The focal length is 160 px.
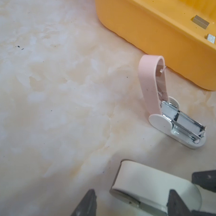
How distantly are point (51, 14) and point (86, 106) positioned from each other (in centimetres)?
15.0

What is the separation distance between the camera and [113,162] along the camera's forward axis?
15.6 cm

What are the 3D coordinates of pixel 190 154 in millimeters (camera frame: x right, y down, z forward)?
(89, 47, 160)

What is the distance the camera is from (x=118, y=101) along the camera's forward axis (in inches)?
7.30

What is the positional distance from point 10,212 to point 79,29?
208mm

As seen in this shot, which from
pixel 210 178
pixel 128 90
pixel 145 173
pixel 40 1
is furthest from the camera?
pixel 40 1

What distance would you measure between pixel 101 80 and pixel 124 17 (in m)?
0.076

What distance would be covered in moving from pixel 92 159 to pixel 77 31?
16.7 centimetres

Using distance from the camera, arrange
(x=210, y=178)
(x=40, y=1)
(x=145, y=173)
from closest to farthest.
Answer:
(x=210, y=178)
(x=145, y=173)
(x=40, y=1)

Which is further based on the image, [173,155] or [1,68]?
[1,68]

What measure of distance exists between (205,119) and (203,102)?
0.88 inches

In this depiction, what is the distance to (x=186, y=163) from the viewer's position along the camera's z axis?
0.514 ft

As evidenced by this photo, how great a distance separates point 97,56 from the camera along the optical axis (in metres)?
0.213

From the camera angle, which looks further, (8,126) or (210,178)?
(8,126)

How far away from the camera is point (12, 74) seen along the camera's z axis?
19.6cm

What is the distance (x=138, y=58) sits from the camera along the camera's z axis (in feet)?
0.711

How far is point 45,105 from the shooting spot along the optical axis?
18.0 cm

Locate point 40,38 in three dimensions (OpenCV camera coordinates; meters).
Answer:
(-0.085, -0.084, 0.221)

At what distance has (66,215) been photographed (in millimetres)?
137

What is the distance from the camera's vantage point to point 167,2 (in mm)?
273

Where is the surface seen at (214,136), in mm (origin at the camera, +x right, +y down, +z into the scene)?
(125, 32, 170)

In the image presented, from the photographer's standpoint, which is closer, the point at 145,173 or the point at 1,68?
the point at 145,173

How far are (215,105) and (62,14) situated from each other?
0.247m
